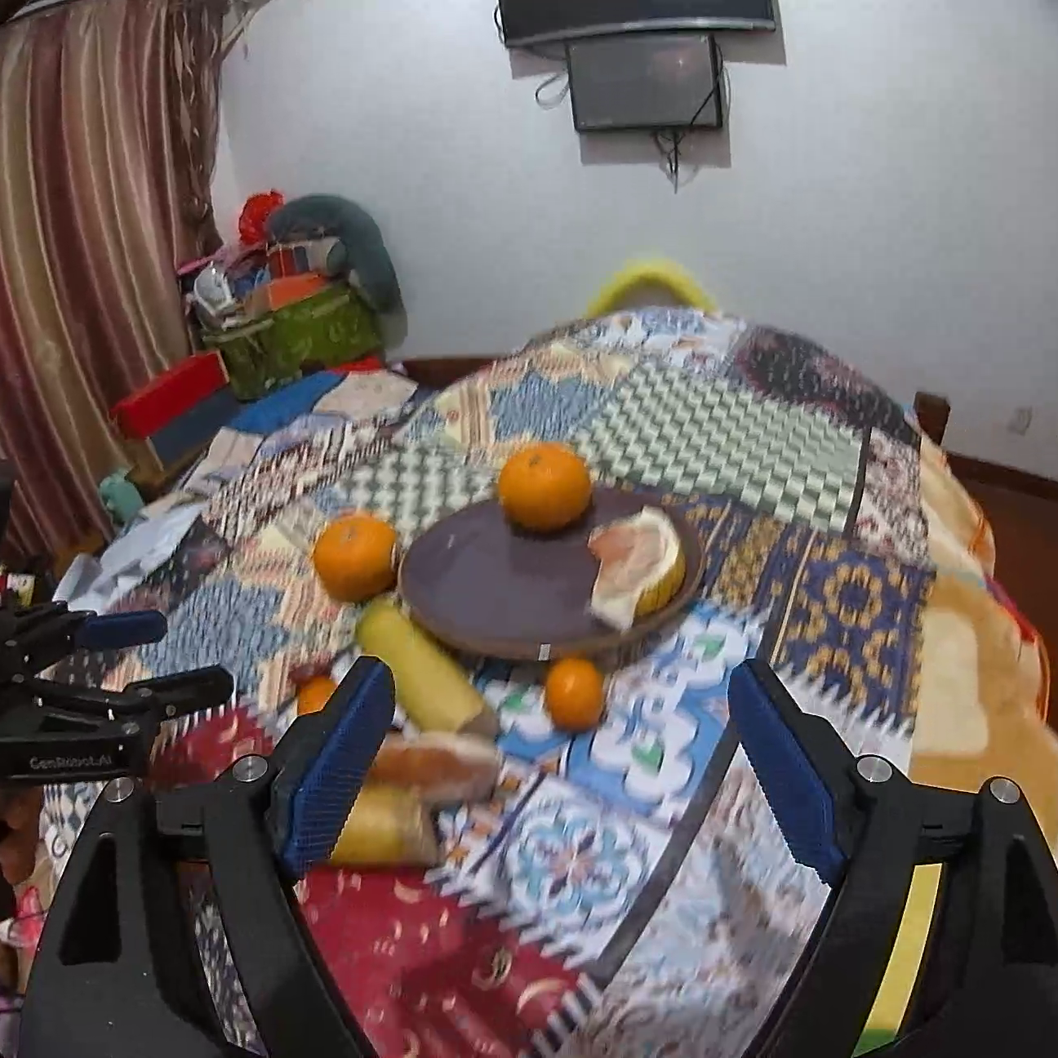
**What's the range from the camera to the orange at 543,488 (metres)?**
0.343 m

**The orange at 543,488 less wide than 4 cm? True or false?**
false

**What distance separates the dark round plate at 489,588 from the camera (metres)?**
0.318 m

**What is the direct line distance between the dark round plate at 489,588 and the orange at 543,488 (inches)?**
3.1 in

